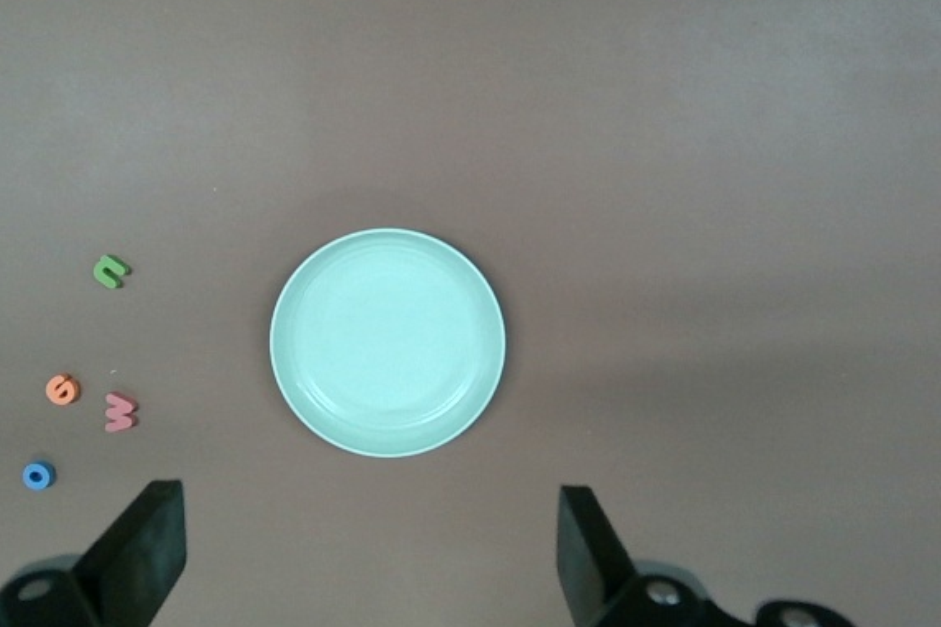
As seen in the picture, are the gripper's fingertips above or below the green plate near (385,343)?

below

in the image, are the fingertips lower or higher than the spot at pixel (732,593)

higher

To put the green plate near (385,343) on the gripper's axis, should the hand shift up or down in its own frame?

down

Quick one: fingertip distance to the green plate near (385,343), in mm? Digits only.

395

